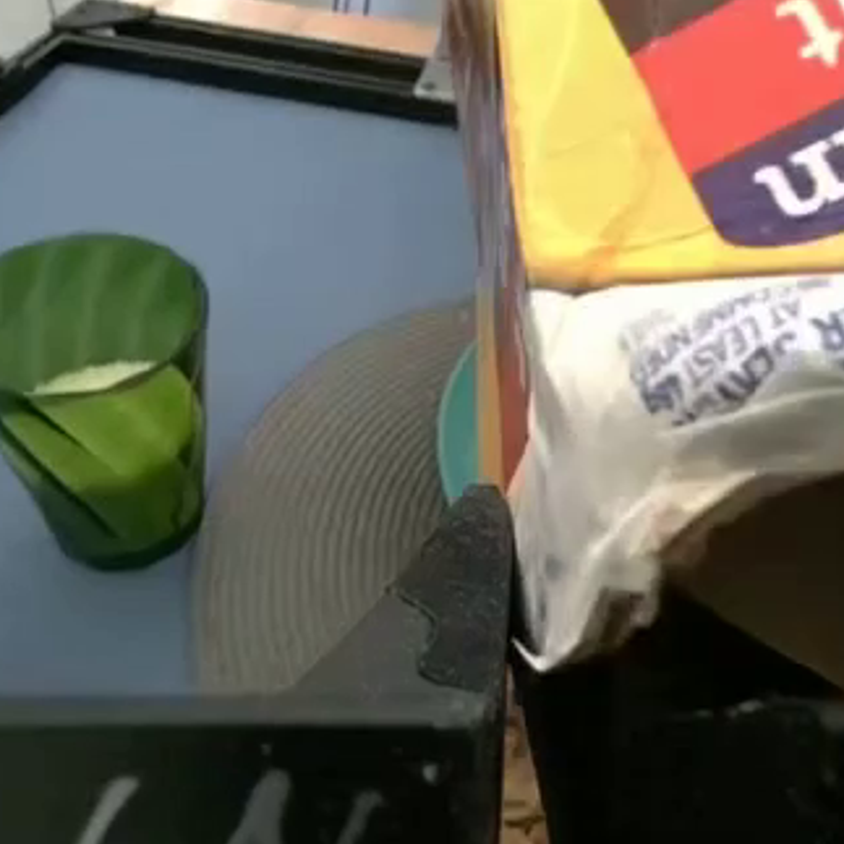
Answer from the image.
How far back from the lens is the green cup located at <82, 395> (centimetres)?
I'd say 27.4 centimetres.
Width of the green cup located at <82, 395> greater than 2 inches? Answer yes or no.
Yes.
